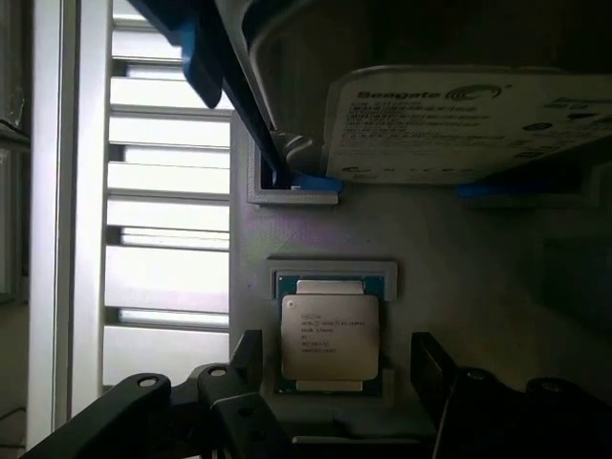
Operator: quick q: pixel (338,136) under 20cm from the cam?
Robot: Yes.
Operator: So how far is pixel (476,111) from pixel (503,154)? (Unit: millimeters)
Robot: About 40mm apart.
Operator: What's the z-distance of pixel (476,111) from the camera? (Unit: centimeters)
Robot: Somewhere near 6.6cm.
